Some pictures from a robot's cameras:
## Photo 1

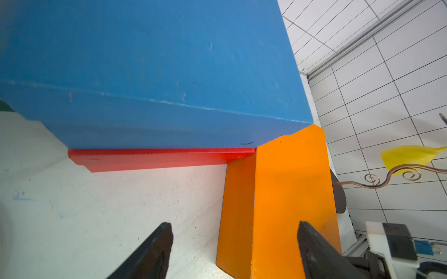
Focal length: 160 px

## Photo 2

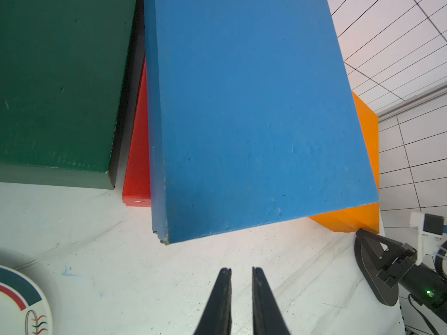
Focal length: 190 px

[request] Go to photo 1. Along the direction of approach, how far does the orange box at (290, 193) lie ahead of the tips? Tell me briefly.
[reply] Estimated 17.2 centimetres.
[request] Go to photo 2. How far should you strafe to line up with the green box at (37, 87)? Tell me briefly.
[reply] Should be 19.6 centimetres left.
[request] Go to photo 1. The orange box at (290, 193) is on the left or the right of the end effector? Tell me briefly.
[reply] Confirmed: right.
